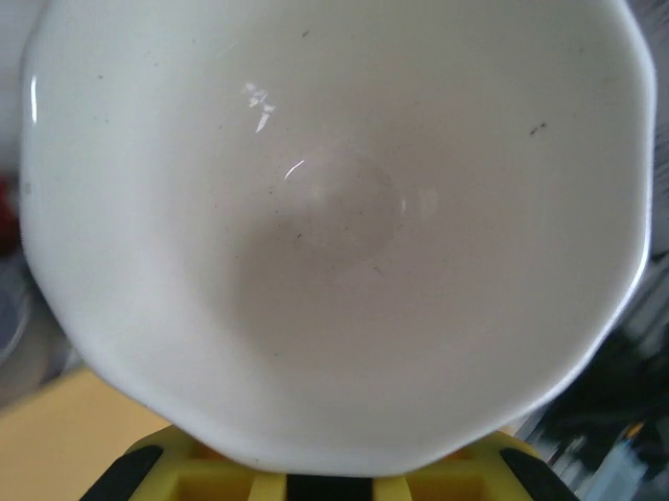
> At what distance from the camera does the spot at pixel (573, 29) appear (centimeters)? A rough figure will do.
The spot at pixel (573, 29) sits about 6 centimetres away.
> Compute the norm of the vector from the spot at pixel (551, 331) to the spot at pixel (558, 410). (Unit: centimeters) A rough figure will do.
roughly 46 centimetres
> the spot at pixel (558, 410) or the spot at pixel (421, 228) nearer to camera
It looks like the spot at pixel (421, 228) is nearer.
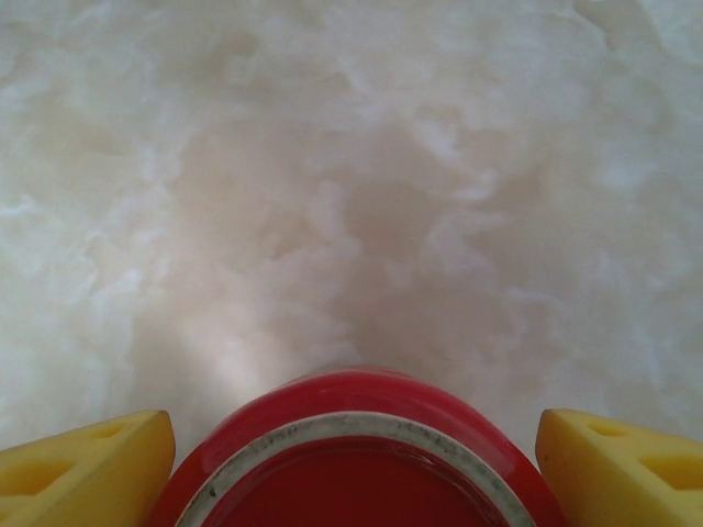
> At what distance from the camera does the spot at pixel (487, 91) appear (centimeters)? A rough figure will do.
The spot at pixel (487, 91) sits about 19 centimetres away.
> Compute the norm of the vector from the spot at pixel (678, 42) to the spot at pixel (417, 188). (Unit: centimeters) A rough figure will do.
roughly 14 centimetres
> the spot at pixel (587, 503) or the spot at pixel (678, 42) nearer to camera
It looks like the spot at pixel (587, 503) is nearer.
